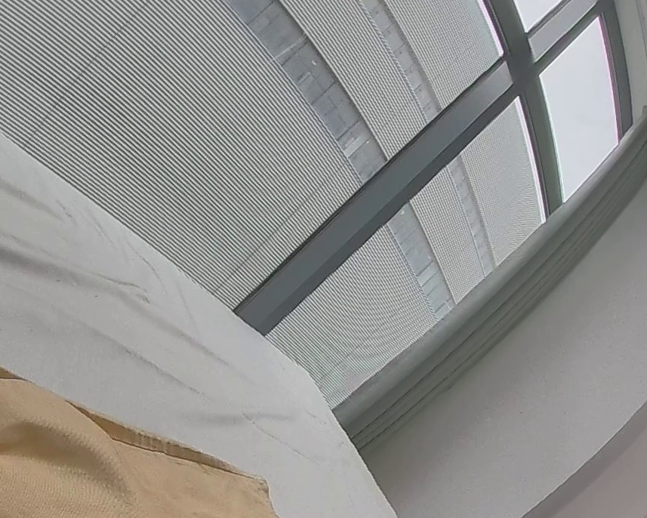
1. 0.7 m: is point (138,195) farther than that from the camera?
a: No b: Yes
b
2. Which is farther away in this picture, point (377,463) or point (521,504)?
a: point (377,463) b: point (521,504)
a
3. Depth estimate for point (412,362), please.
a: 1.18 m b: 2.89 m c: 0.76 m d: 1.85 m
d
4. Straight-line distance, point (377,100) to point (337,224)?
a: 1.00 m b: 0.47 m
b
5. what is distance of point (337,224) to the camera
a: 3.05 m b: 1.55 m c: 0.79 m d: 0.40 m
b
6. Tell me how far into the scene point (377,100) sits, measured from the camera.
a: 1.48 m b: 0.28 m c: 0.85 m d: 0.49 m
a
